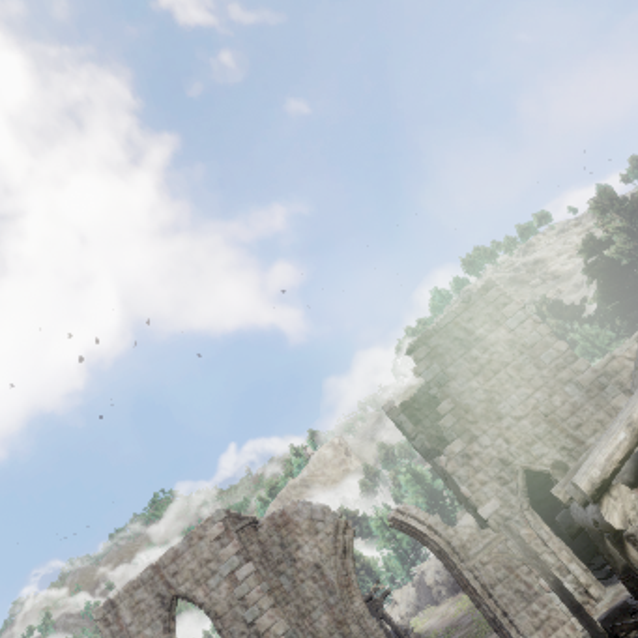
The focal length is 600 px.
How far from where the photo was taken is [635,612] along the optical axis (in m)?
14.5

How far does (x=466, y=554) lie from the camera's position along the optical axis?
777 inches

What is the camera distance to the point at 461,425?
69.7 ft

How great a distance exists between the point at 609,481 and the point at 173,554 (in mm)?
16834

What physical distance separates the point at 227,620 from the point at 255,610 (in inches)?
41.7

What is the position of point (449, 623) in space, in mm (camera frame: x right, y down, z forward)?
(8654, 20598, 42280)

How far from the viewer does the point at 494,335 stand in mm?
22150

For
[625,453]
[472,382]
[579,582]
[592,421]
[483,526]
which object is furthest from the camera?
[483,526]

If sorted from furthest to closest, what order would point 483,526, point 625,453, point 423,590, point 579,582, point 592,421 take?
point 423,590 > point 483,526 > point 592,421 > point 579,582 > point 625,453

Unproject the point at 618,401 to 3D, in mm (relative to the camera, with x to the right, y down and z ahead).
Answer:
(9560, 2626, 20329)

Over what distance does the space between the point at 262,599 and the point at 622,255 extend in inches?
1749

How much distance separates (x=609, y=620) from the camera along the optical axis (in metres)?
16.3

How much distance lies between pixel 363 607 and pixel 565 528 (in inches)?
318

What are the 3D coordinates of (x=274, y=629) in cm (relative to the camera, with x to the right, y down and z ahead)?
(-154, 1003, 1973)

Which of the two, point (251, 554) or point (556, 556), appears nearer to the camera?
point (556, 556)

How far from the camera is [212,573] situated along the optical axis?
20937 millimetres

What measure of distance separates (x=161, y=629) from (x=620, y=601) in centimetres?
1425

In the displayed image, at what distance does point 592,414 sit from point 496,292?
205 inches

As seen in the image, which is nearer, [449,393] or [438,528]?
[438,528]

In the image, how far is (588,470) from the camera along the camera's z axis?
355 inches

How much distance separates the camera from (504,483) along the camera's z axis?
66.4ft

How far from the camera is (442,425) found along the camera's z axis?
21.3m

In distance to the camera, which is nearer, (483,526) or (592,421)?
(592,421)
